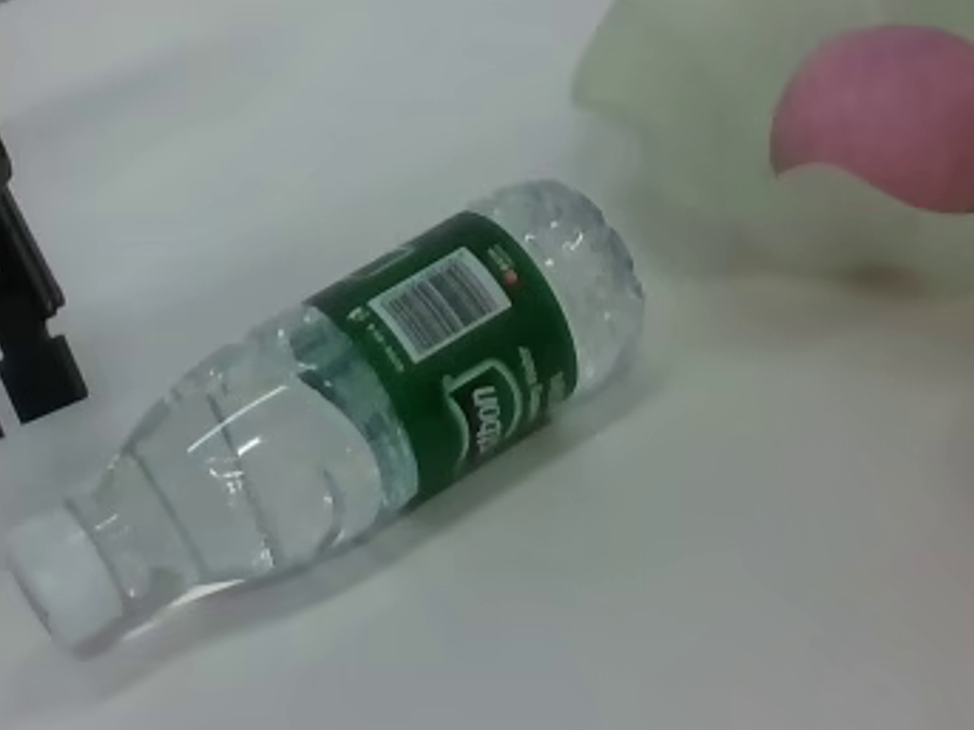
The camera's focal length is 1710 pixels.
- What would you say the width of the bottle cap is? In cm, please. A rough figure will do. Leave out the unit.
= 2
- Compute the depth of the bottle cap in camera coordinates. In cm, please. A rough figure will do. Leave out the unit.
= 42
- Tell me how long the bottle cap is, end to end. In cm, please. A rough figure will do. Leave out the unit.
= 3
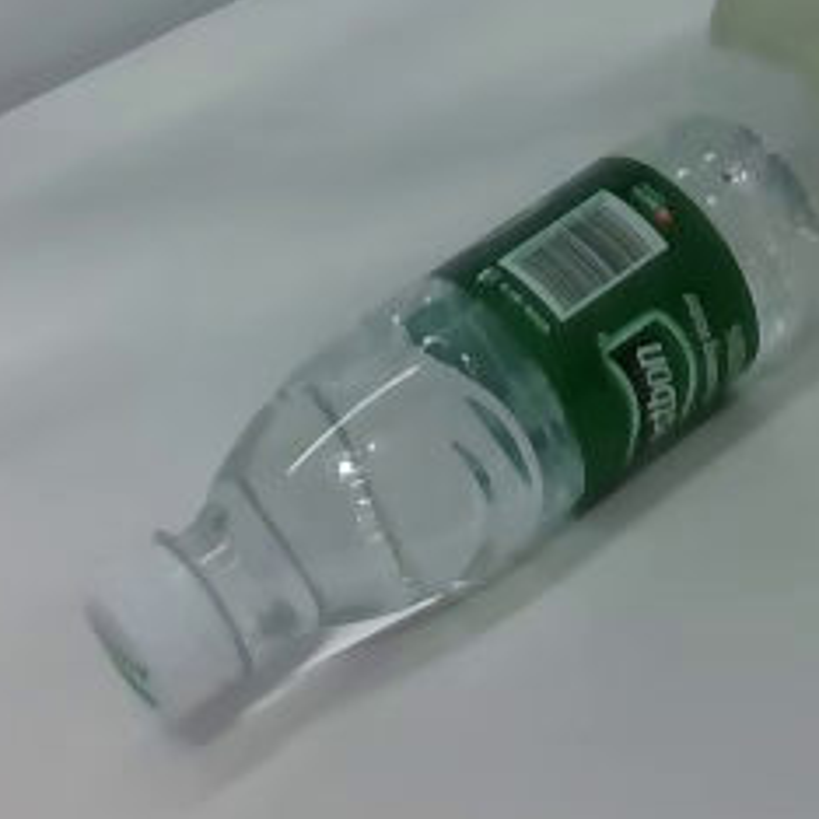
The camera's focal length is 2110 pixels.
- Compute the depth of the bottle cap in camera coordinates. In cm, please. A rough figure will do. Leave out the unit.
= 42
